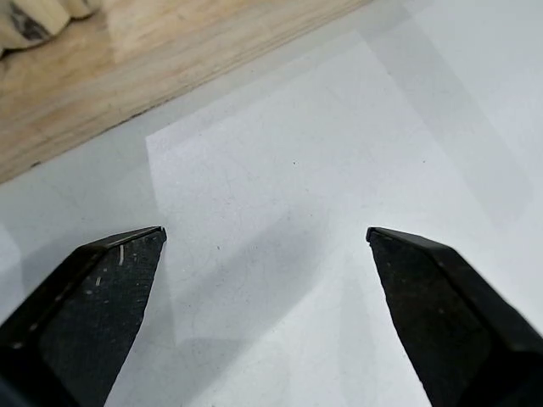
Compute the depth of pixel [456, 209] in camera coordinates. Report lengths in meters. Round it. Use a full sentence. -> The depth of pixel [456, 209] is 0.14m.
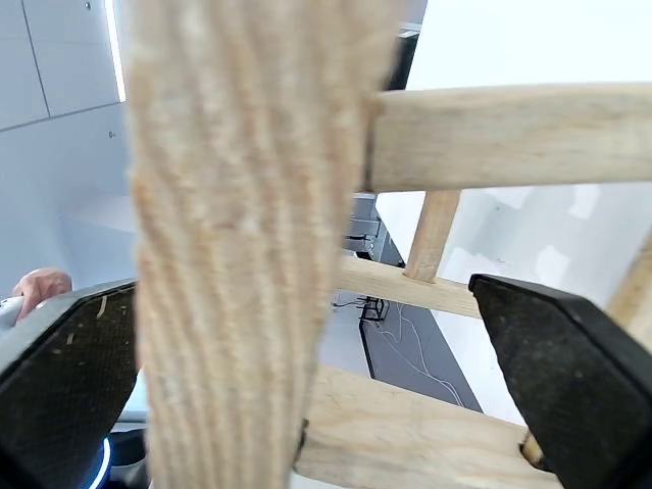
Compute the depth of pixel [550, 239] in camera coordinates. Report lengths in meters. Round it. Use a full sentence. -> The depth of pixel [550, 239] is 0.27m.
